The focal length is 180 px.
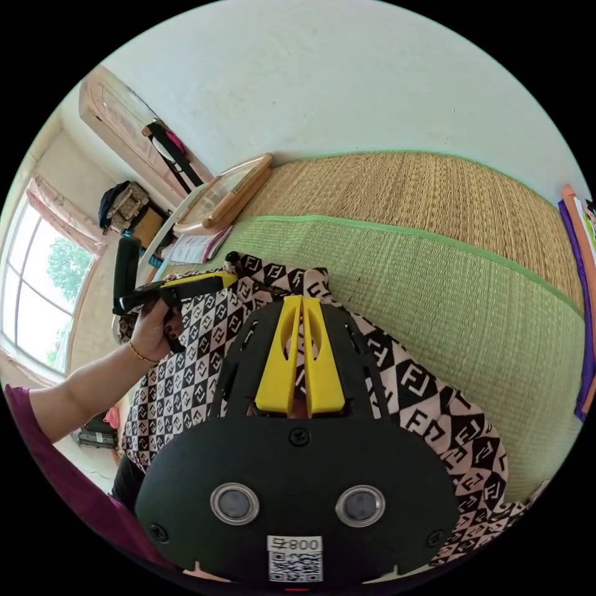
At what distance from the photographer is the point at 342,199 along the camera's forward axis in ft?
1.149

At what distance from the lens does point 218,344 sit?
31.8 centimetres

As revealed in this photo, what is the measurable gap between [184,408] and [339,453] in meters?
0.412

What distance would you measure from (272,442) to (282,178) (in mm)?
671

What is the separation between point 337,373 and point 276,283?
0.814 feet

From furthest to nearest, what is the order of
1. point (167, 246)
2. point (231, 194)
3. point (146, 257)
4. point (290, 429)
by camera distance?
point (167, 246) > point (146, 257) > point (231, 194) > point (290, 429)

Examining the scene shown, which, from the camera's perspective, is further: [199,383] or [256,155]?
[256,155]

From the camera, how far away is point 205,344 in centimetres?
33.6

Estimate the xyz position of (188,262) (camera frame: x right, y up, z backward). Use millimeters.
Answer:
(-395, 145, -528)

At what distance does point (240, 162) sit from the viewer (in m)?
0.641

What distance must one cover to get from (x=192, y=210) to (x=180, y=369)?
2.374 feet

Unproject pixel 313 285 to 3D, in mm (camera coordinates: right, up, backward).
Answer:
(16, 27, -256)

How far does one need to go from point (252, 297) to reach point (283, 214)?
24.5 cm

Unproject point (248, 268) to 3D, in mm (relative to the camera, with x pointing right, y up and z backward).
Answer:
(-109, 73, -343)

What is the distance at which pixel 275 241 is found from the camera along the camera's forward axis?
383 mm

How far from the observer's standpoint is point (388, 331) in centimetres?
21.0

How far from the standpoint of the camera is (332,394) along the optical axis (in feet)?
0.212

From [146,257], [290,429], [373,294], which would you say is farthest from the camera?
[146,257]

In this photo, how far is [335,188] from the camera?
0.376m

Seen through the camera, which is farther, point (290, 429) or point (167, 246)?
point (167, 246)

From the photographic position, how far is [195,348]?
347mm

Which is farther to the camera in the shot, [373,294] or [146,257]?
[146,257]

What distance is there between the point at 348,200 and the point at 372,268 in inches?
7.59
